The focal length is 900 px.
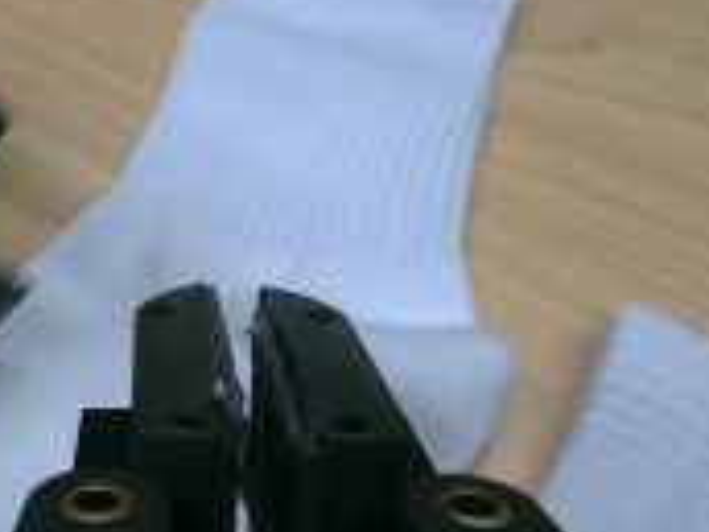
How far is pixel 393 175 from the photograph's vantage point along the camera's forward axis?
195 millimetres

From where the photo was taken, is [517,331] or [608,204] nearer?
[517,331]

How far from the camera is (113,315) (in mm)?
170

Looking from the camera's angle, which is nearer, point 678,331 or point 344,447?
point 344,447

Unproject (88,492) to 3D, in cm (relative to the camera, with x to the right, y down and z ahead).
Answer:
(-2.1, 1.8, 6.9)

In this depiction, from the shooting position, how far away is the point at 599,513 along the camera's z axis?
5.67 inches

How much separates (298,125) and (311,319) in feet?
0.354

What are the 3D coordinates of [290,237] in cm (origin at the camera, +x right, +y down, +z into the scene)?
(-1.3, -0.6, 18.3)

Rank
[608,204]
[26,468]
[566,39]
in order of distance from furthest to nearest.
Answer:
[566,39]
[608,204]
[26,468]

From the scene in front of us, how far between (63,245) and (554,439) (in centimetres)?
10.1

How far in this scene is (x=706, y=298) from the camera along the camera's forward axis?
0.182 metres

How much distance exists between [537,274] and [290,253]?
0.047m

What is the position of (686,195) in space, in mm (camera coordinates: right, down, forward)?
(64, -13, 198)

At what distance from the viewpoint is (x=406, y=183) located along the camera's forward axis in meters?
0.193

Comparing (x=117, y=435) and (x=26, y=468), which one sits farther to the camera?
(x=26, y=468)

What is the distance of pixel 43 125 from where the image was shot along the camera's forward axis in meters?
0.202

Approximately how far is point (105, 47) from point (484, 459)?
13.6 centimetres

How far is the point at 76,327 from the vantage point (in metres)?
0.167

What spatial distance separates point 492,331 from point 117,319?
0.231 feet

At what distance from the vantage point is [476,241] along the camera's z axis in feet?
0.615

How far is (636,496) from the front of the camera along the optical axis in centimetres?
14.6

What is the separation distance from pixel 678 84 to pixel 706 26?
0.022m

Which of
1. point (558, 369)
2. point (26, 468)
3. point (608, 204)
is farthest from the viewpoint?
point (608, 204)
